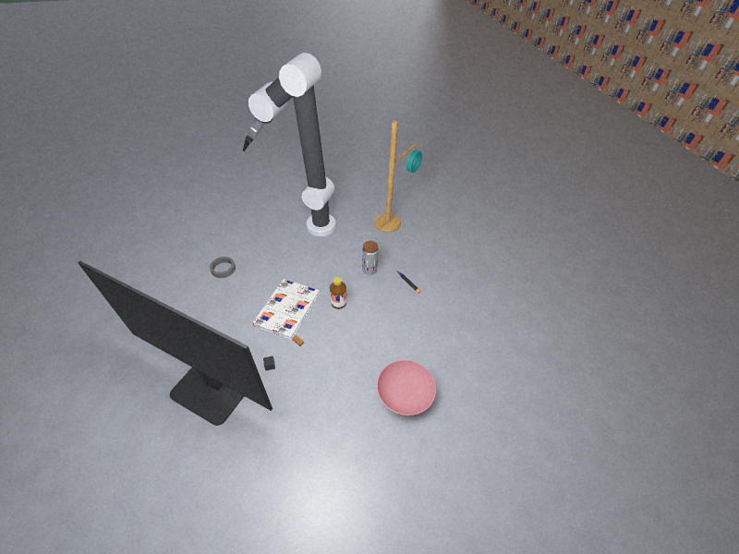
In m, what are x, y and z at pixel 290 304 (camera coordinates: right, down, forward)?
(-0.302, 0.104, 1.512)

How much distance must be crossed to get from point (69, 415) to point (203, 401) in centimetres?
40.7

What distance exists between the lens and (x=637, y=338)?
1.47 metres

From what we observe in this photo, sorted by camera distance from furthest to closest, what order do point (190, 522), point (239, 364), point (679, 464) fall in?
1. point (679, 464)
2. point (190, 522)
3. point (239, 364)

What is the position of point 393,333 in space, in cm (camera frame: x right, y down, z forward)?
(9.0, 20.9, 145.5)

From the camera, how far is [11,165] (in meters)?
2.10

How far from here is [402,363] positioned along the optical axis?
1.33m

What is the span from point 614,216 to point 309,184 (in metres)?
1.48

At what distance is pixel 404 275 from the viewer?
1.62 m

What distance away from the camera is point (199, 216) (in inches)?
73.33

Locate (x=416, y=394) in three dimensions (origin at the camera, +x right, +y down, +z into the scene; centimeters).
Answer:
(15.3, 38.6, 129.6)

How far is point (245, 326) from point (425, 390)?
2.264ft

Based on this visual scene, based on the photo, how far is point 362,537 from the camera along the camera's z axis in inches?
40.74

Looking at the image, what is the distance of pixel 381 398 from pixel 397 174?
1.29 meters

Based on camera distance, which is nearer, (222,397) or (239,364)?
(239,364)

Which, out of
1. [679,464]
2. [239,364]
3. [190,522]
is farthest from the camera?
[679,464]

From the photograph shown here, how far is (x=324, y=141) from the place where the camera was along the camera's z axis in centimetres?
233.0

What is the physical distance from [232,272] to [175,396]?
54.2cm

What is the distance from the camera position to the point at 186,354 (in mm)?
1120

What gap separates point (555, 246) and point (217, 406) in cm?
152.8

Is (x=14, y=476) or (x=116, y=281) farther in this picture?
(x=14, y=476)

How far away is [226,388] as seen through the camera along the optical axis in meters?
1.29

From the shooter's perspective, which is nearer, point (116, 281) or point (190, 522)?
point (116, 281)
